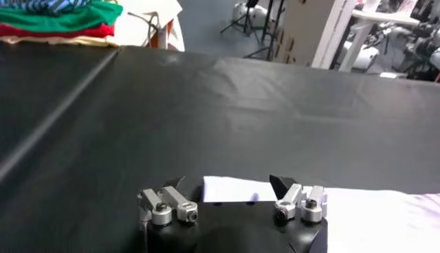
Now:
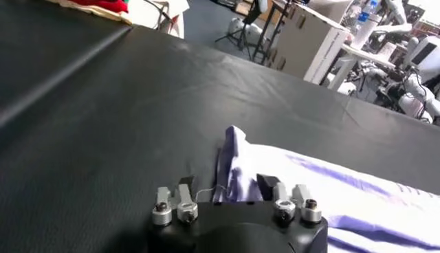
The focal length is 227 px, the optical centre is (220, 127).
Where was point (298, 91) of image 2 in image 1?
[301, 82]
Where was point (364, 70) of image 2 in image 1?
[385, 31]
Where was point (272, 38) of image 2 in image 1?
[277, 18]
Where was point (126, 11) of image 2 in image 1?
[112, 34]
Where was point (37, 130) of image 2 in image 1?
[27, 188]
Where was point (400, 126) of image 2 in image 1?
[425, 98]
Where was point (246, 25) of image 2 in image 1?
[250, 9]
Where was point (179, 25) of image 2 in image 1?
[176, 29]
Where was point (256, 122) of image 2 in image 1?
[253, 131]
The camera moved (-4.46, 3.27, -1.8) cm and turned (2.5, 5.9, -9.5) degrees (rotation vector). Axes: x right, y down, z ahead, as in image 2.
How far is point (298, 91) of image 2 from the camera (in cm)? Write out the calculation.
Same point in image 1: (301, 82)
Lens distortion: small
Corrected for the turn = (301, 82) rotated by (-2.5, -5.9, 9.5) degrees = (280, 105)
Shift in x = 280 - 298 = -18 px
Pixels from centre = 280 - 220 = 60 px
Depth = (focal length · move right - pixels from centre · move ahead) / shift = (227 · (-4.46) - 60 · (-1.8)) / (-18) = (-1012.42 - (-108)) / (-18) = -904.42 / (-18) = 50.2 cm
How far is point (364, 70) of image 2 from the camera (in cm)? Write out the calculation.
Same point in image 1: (385, 31)
Lens distortion: small
Corrected for the turn = (385, 31) rotated by (-2.5, -5.9, 9.5) degrees = (361, 73)
Shift in x = 361 - 364 = -3 px, too small to triangulate
Depth ≈ 200.8 cm
